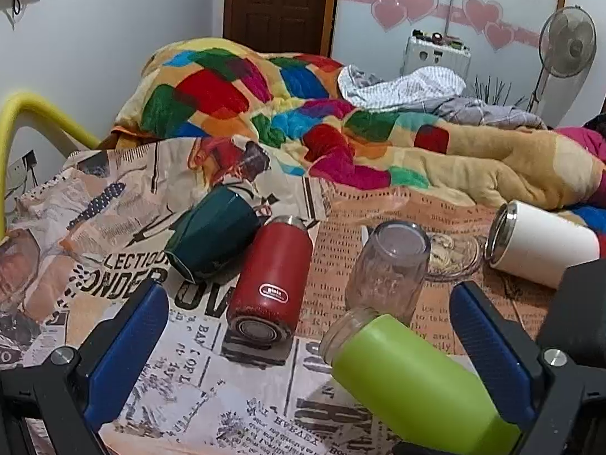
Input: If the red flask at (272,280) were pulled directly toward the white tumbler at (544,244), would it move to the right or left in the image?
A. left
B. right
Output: B.
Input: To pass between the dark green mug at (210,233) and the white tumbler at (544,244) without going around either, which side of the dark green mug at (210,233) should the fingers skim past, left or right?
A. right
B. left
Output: A.
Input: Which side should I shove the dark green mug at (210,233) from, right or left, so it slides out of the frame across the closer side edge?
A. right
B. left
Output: A.
